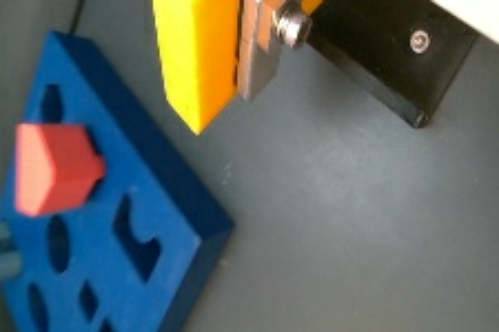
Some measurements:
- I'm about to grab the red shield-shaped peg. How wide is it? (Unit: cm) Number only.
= 6.9
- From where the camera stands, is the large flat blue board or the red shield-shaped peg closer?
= red shield-shaped peg
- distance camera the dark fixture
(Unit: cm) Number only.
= 21.3
